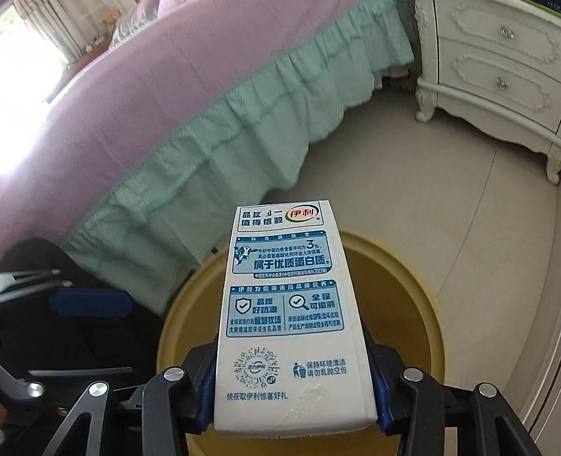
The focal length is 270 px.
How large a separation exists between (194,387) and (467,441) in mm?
87

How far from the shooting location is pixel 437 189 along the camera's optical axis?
55.1 cm

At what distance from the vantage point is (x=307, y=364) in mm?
79

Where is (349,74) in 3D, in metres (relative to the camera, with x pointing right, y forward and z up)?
(0.149, 0.513, 0.347)

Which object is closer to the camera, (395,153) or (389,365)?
(389,365)

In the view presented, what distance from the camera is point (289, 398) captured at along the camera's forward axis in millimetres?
71

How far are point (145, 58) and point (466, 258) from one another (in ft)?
2.12

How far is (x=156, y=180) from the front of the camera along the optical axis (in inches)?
14.29

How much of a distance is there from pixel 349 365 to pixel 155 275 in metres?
0.43

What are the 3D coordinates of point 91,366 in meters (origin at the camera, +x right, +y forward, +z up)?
(-0.225, 0.222, -0.153)

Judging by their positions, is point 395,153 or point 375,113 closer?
point 395,153

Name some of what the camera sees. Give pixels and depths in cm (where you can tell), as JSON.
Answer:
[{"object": "white nightstand", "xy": [504, 61]}, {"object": "yellow trash bin", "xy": [410, 280], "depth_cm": 21.5}, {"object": "pale tiled floor", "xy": [444, 182], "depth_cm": 55.6}, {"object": "bed", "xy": [140, 74], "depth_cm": 26.9}]

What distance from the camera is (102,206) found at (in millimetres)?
318

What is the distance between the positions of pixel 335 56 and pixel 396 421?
1.944 ft

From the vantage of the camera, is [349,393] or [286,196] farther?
[286,196]

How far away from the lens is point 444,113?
68.5 centimetres

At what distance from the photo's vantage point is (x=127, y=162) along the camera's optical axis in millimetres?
316

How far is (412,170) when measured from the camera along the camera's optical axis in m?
0.60
